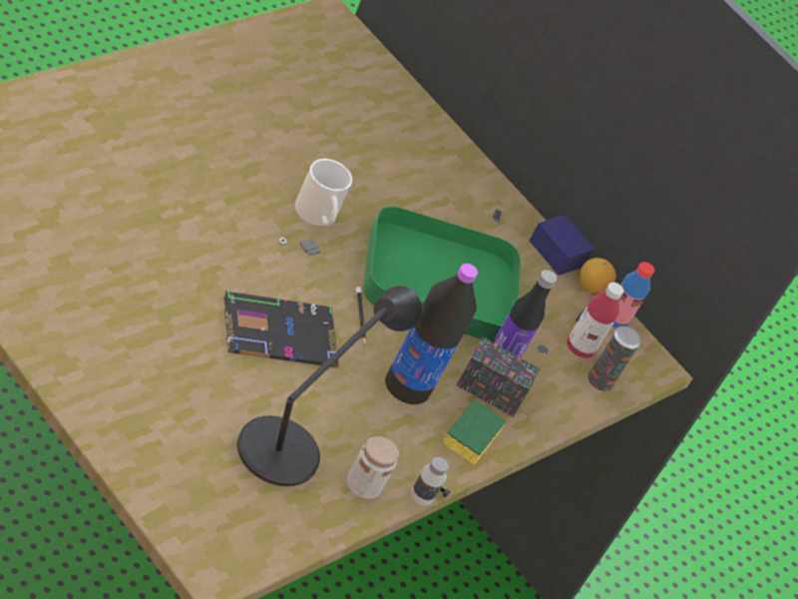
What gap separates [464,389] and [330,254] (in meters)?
0.372

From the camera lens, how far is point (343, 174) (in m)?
4.014

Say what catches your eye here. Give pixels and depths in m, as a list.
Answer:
- mug (323, 192): 3.957 m

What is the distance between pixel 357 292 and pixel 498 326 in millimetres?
269

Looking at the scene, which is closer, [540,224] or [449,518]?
[540,224]

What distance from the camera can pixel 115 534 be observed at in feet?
14.730

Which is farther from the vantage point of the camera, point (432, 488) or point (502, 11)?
point (502, 11)

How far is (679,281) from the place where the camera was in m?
4.184

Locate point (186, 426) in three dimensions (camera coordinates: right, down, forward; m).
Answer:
(-0.359, 0.214, 3.574)

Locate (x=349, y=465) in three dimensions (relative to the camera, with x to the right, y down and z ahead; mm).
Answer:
(-85, 285, 3639)

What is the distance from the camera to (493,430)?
3.765 meters

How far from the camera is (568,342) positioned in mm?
4026

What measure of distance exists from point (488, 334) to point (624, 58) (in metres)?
0.623

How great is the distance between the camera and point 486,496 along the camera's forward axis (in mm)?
4811

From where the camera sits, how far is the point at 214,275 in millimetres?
3837

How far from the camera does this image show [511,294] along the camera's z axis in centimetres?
406.3

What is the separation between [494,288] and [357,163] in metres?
0.379

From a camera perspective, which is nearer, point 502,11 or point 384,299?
point 384,299
